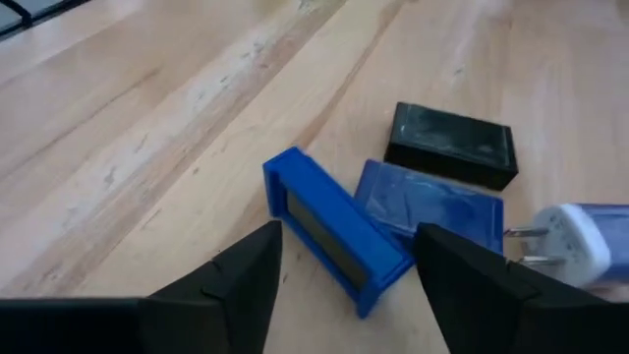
To look directly at the black rectangle, should a person sharing the camera's viewpoint turn right or left? right
If the robot grabbed at the view's centre and missed the black rectangle, which way should the next attempt move, right or left? right
